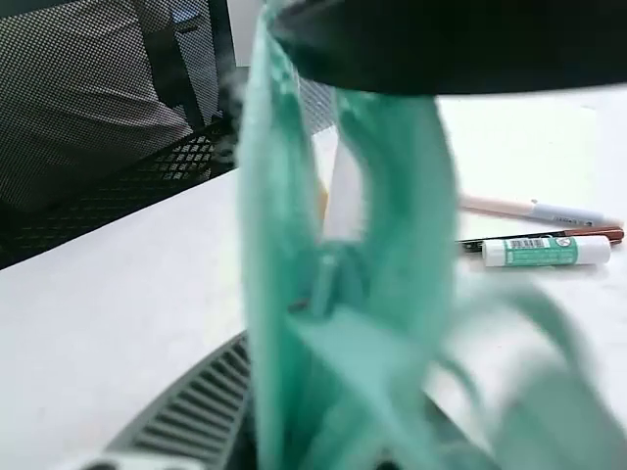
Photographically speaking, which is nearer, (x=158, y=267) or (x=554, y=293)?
(x=554, y=293)

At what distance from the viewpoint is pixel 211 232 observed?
1.412 ft

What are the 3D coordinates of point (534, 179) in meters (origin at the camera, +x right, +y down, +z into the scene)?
(0.200, -0.052, 0.405)

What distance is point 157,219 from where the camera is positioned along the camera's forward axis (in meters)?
0.469

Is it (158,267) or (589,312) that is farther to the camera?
(158,267)

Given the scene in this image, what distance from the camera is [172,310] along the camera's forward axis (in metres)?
0.351

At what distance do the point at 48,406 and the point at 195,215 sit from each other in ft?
0.719

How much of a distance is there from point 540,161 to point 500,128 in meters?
0.084

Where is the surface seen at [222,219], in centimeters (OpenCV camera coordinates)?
(-9.3, -1.7, 44.6)

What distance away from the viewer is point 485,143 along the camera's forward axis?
0.477 meters

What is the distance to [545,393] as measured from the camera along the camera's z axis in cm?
31.4

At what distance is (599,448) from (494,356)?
0.086 metres

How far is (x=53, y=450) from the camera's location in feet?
0.885

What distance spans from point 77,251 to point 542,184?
449mm

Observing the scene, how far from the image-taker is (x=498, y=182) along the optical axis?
16.24 inches

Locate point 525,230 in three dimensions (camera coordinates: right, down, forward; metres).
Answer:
(0.168, -0.005, 0.353)

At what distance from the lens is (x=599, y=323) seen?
0.898 ft

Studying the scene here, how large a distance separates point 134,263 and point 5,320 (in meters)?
0.113

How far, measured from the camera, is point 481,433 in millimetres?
299

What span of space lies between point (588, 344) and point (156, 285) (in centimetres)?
32.4

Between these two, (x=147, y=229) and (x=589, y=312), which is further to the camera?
(x=147, y=229)
